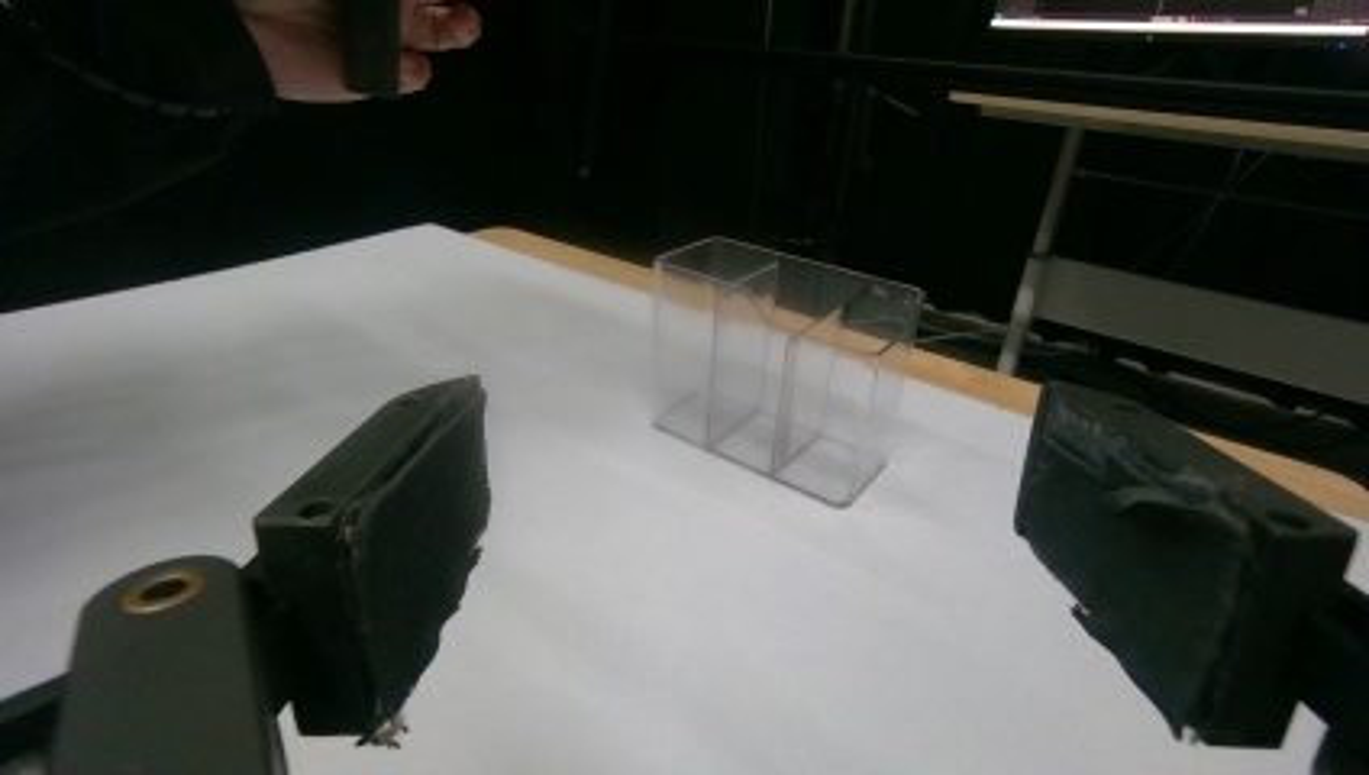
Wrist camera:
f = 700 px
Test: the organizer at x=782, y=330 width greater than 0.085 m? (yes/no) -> yes
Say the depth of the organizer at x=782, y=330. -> Somewhere near 33.2 cm.
